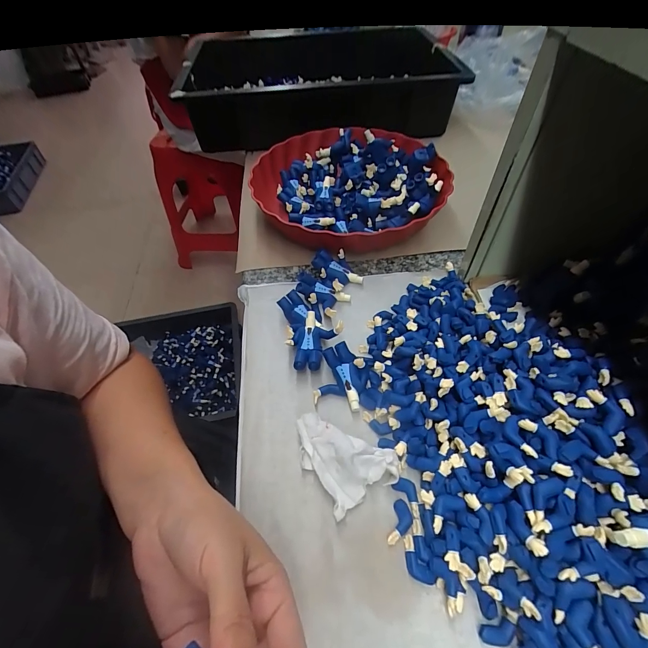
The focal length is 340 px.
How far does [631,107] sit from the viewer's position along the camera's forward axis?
24.7 cm

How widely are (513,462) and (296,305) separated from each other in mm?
218

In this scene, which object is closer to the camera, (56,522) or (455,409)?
(56,522)

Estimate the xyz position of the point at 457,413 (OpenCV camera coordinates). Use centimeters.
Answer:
(9.7, 6.6, 24.7)

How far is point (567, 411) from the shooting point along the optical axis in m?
0.220

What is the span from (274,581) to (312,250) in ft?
1.039

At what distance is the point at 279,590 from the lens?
0.178 meters

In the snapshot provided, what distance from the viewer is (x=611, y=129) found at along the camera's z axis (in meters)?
0.257

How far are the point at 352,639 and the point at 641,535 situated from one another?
17.0 centimetres

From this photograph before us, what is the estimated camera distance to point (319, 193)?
1.365ft

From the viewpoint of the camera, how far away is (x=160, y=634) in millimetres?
175

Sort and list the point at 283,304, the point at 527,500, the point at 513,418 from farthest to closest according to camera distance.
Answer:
1. the point at 283,304
2. the point at 513,418
3. the point at 527,500

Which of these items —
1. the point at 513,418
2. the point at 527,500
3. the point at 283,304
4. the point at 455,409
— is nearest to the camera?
the point at 527,500

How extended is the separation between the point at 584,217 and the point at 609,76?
115mm

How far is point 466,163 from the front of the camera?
0.624 meters

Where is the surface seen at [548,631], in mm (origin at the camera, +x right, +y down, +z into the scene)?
(120, 165, 181)

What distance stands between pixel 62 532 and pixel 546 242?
16.64 inches

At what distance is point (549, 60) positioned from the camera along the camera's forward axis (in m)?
0.205

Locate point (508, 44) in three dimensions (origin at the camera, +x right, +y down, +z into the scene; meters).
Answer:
(0.326, -0.495, 0.599)

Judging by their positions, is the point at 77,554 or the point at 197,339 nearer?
the point at 77,554

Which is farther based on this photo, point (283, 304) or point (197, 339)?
point (197, 339)

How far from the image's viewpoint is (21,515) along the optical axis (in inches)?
6.53

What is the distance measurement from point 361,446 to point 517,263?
0.236 meters
